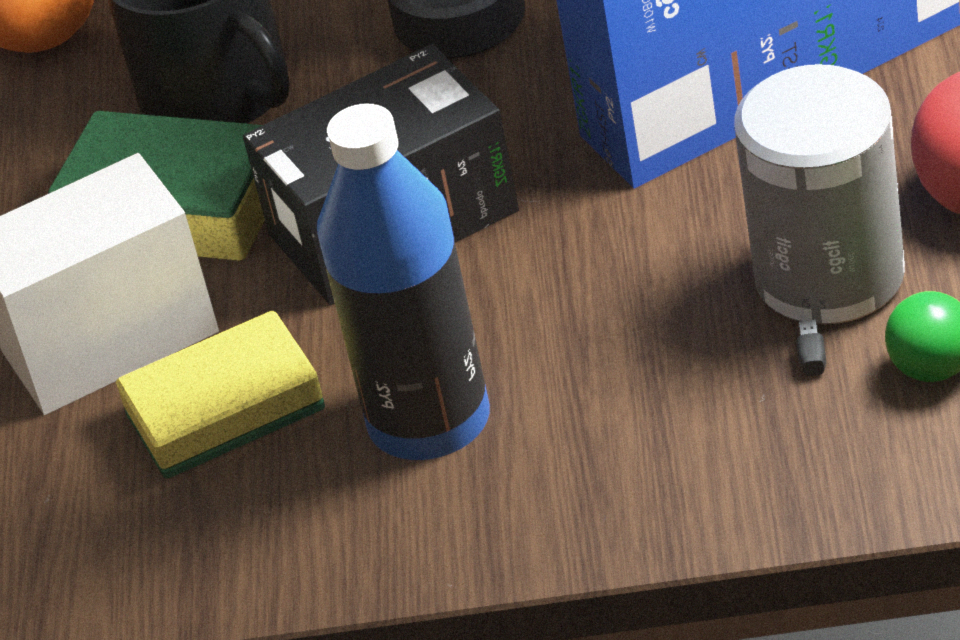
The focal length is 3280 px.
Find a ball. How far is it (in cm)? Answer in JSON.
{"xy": [925, 336], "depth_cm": 153.4}
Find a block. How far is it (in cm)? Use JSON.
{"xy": [98, 283], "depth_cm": 161.0}
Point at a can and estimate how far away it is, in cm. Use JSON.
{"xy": [820, 193], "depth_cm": 153.8}
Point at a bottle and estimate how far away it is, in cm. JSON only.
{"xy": [399, 294], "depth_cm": 150.3}
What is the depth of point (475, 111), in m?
1.65
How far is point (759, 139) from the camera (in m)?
1.54
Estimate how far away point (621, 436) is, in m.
1.57
